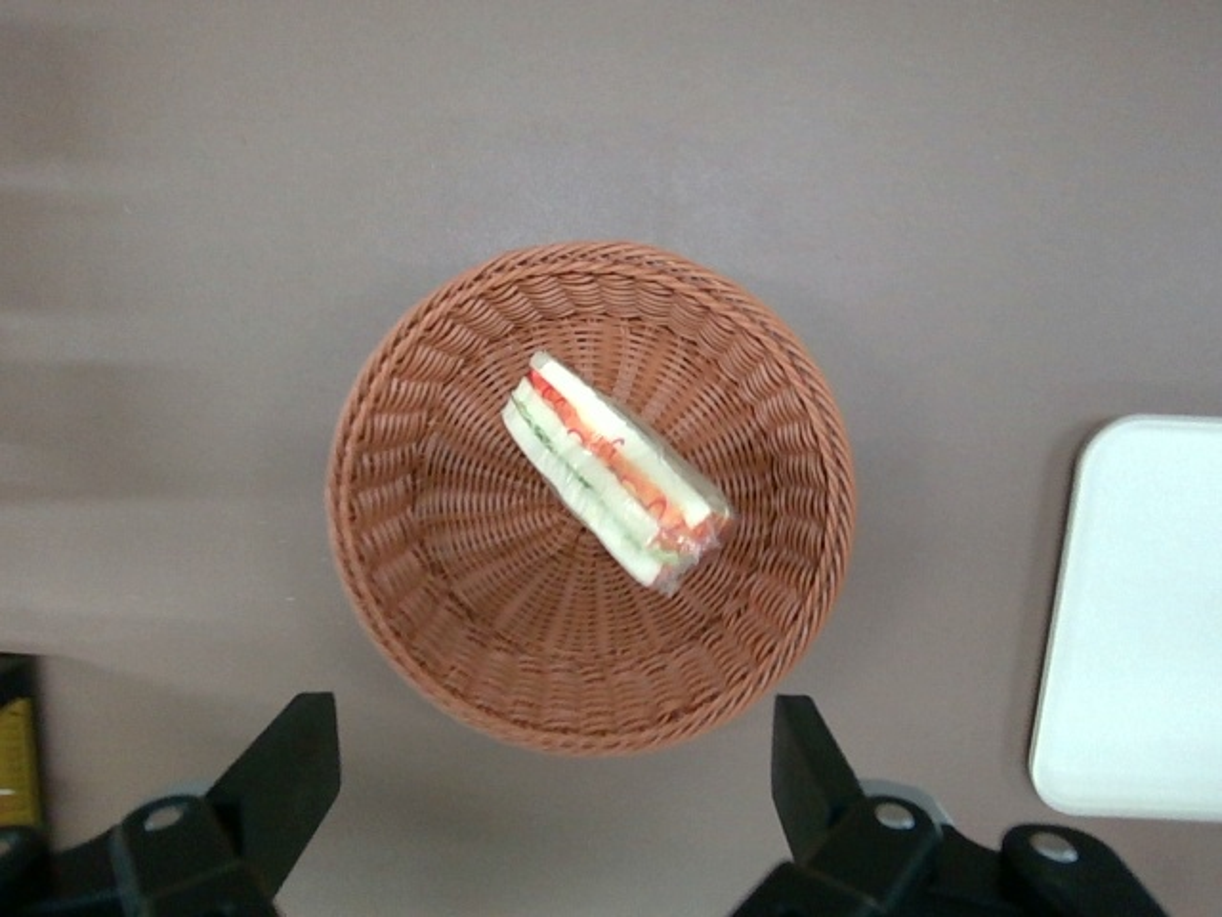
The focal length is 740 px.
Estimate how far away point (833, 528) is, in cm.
40.5
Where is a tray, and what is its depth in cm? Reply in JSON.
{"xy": [1146, 612], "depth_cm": 47.3}
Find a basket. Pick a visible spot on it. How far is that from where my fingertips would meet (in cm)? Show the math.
Where the fingertips would meet: pixel (561, 705), depth ≈ 16.3 cm
Basket: pixel (421, 574), depth ≈ 45.8 cm
Ahead = object depth − fingertip depth = 45.8 − 16.3 = 29.5 cm
Right of the fingertips ≈ -10.9 cm
Down from the fingertips ≈ 1.3 cm
Total distance = √(ahead² + right² + down²) = √(29.5² + (-10.9)² + 1.3²) = 31.5 cm
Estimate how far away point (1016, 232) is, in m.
0.431
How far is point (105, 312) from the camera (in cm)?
44.6
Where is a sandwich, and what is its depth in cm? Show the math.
Pixel: (615, 472)
Edges: (571, 511), (644, 428)
Size in pixels = √((644 − 571)² + (511 − 428)²) = 111 px
Physical size ≈ 5.5 cm
Depth = focal length × physical size ÷ size in pixels = 740 × 5.5 ÷ 111 = 36.7 cm
